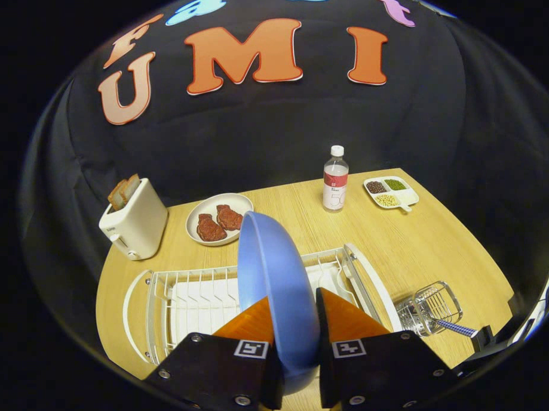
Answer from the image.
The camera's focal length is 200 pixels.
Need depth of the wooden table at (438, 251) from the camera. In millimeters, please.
Roughly 319mm.
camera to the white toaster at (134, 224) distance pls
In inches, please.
14.6in, roughly.
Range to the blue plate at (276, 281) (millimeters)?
Approximately 93mm.
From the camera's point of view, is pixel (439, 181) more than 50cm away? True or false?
True.
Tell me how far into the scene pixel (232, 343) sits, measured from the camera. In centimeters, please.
Pixel (232, 343) sits about 6.3cm away.
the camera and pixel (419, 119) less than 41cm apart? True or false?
False.
